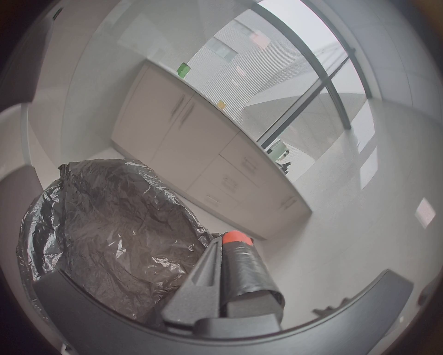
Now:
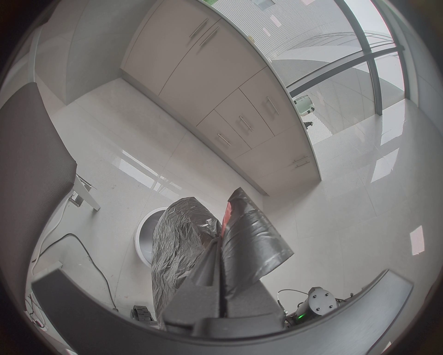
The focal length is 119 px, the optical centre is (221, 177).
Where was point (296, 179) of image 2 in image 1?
[289, 217]
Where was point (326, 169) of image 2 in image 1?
[314, 199]
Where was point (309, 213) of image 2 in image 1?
[310, 247]
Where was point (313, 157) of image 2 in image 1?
[298, 195]
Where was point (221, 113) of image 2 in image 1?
[207, 178]
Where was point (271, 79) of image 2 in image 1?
[246, 141]
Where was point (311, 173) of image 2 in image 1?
[301, 208]
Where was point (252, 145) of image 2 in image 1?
[240, 199]
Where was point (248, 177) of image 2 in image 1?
[242, 227]
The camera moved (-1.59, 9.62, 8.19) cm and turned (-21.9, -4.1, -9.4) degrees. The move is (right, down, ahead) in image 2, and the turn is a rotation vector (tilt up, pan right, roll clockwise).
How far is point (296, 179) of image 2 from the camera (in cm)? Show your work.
In image 1: (289, 217)
Lens distortion: too large to triangulate
Estimated depth ≈ 117.3 cm
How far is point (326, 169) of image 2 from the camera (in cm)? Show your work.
In image 1: (314, 199)
Lens distortion: too large to triangulate
Estimated depth ≈ 109.3 cm
